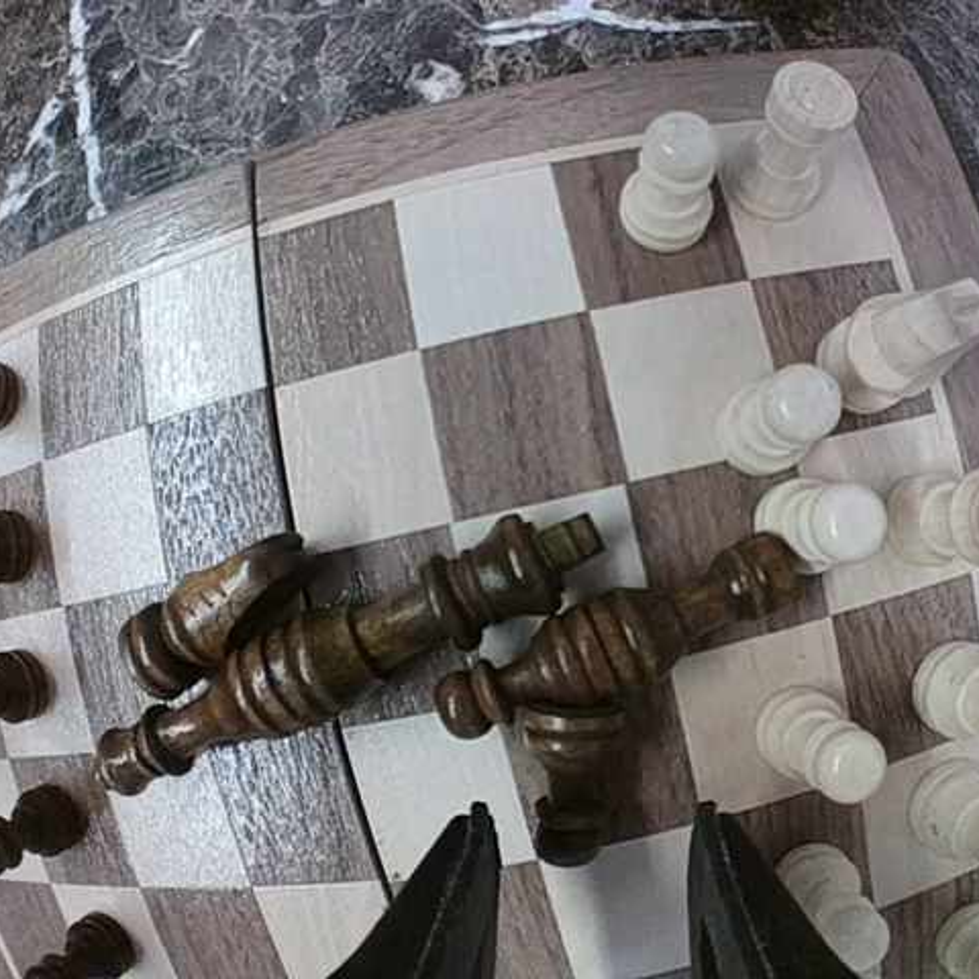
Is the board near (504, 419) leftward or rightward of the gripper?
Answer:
left
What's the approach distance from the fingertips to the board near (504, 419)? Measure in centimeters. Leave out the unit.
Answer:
5
